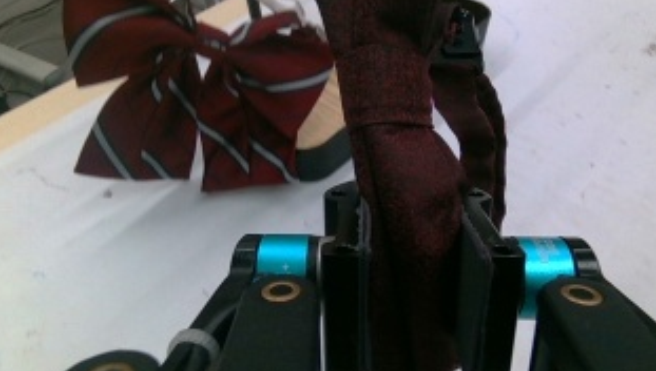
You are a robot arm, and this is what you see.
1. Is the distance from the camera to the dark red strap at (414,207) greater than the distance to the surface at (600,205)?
Nope
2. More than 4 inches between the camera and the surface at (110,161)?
Yep
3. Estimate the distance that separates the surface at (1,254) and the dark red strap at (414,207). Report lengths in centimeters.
~27.8 centimeters
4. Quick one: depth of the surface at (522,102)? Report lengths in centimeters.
~31.4 centimeters
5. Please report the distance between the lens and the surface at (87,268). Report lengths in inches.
~10.2 inches
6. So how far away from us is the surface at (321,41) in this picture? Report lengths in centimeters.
~25.1 centimeters
